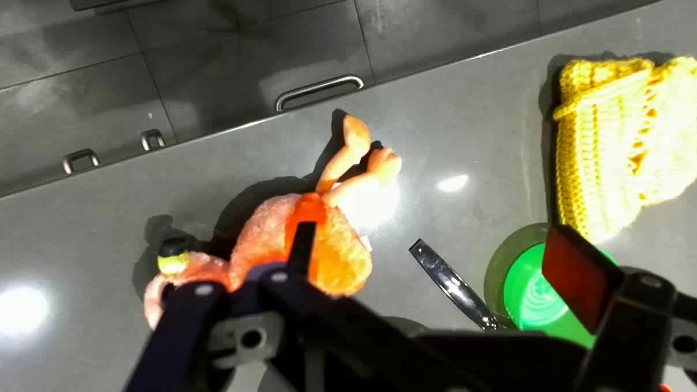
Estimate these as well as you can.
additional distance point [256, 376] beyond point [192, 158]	5 cm
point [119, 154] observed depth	117 cm
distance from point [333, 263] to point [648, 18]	40 cm
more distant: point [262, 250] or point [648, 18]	point [648, 18]
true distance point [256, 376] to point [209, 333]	33 cm
